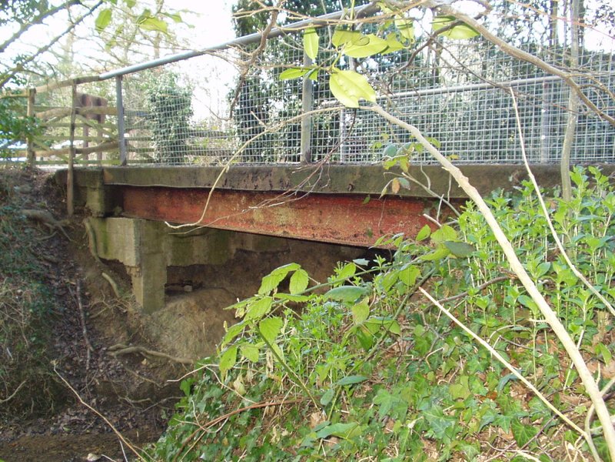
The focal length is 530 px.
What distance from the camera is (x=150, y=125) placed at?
24.1ft

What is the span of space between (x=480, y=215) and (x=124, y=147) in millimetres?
6267

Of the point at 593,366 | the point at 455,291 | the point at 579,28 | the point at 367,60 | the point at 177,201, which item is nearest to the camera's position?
the point at 593,366

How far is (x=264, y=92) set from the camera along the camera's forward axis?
5.70 meters

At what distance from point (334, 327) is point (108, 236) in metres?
5.77

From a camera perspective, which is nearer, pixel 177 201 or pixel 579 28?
pixel 579 28

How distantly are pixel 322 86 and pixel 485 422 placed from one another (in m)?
3.92

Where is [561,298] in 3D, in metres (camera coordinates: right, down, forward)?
(1.13, 0.30, 2.38)

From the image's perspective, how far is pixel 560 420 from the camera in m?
1.98

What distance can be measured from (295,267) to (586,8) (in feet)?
11.1

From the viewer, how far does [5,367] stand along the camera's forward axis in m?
6.34

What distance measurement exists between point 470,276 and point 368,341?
2.03 ft

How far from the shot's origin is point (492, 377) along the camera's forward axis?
224 cm

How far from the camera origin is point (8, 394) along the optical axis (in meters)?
6.23

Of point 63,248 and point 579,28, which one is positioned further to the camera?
point 63,248

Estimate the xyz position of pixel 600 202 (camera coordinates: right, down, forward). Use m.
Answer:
(1.47, -0.14, 2.67)

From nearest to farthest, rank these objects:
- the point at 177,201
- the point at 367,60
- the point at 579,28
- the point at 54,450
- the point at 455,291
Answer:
1. the point at 455,291
2. the point at 579,28
3. the point at 367,60
4. the point at 54,450
5. the point at 177,201

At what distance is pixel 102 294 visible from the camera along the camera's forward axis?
8.00 meters

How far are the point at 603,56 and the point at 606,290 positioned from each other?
2.47m

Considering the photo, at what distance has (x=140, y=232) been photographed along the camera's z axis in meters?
7.68

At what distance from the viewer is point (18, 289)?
7.03 m

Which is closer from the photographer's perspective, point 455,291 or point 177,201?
point 455,291

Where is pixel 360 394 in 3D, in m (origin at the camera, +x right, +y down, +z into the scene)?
(0.27, 0.84, 2.74)
